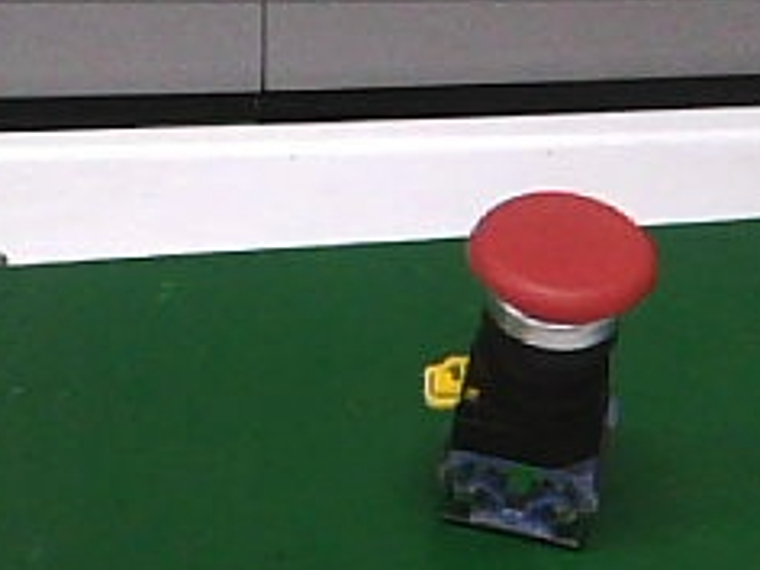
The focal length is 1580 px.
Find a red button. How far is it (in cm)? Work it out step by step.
Position in the image: (558, 256)
Edge pixels: (471, 259), (655, 259)
Span in the image = 655 - 471 = 184 px
Actual span: about 3.7 cm
Depth = focal length * actual span / span in the image = 1580 * 3.7 / 184 = 31.8 cm
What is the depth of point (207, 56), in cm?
56.4
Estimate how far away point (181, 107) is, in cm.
57.9
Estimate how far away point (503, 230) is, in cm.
32.1
